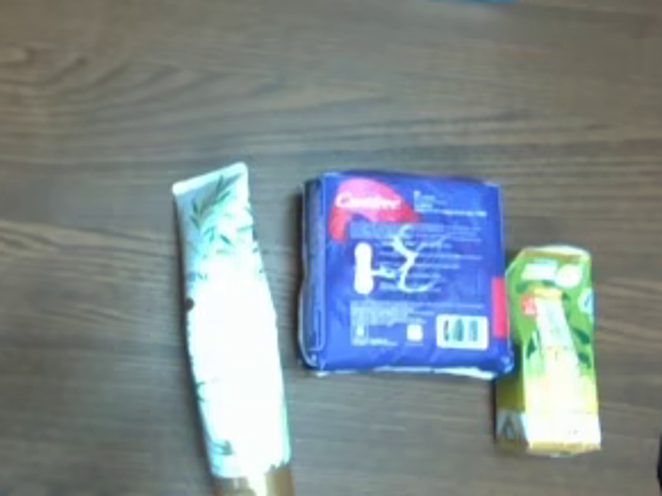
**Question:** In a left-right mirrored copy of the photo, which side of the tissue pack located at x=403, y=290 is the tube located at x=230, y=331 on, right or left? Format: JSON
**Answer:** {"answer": "right"}

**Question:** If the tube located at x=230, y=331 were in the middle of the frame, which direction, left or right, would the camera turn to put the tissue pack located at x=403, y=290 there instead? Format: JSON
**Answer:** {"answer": "right"}

